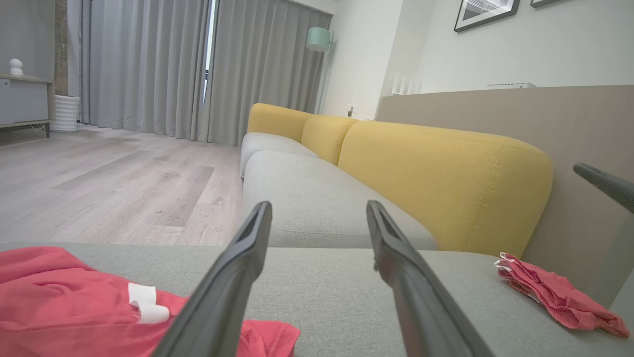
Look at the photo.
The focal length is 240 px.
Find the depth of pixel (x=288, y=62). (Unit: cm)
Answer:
It's about 330.7 centimeters away.
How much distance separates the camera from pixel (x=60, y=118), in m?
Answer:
The camera is 2.179 meters from pixel (x=60, y=118).
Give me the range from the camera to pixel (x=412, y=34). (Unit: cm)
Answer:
Its depth is about 178.7 centimeters.
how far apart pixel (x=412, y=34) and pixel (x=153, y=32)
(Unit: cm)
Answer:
It's about 294.7 centimeters.
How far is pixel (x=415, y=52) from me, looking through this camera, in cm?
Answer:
Its depth is about 183.2 centimeters.
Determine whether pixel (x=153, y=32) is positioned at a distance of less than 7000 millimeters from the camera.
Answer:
Yes
